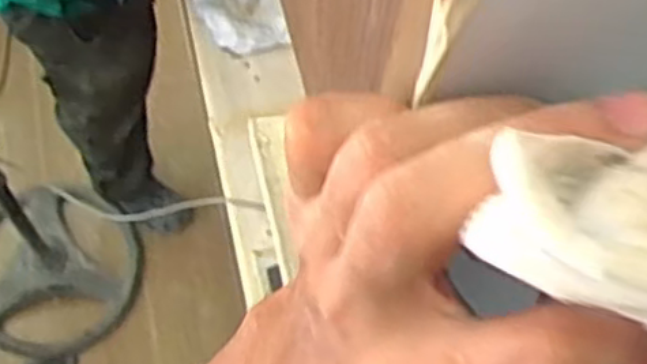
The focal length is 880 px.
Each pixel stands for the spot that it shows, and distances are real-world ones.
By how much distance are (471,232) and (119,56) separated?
4.153ft

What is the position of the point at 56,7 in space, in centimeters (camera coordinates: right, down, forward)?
(-36.3, -23.7, 117.2)

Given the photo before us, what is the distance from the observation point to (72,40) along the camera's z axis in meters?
1.271

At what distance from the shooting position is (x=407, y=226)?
175 millimetres

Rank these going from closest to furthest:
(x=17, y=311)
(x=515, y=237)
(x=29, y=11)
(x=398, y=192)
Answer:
1. (x=515, y=237)
2. (x=398, y=192)
3. (x=29, y=11)
4. (x=17, y=311)

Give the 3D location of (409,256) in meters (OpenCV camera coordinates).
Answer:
(0.017, 0.015, 0.180)

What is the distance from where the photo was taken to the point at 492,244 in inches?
6.07

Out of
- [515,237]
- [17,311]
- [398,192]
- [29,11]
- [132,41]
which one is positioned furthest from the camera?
[17,311]

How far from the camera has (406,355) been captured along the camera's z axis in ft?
0.670

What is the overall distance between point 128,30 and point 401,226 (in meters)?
1.214

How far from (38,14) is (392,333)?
111.3cm

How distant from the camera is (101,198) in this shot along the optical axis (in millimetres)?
1862

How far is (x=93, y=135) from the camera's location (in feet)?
5.240

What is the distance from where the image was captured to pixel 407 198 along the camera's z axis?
176 millimetres

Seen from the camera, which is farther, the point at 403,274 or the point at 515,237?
the point at 403,274

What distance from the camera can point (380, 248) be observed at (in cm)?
18.1

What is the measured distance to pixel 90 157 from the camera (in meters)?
1.714

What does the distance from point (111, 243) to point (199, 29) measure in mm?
677

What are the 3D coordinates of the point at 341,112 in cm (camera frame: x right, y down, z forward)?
(0.4, -1.6, 20.6)

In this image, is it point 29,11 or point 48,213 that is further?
point 48,213

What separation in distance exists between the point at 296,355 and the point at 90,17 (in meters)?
1.033

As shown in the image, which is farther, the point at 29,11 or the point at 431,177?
the point at 29,11

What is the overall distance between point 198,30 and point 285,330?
3.581ft
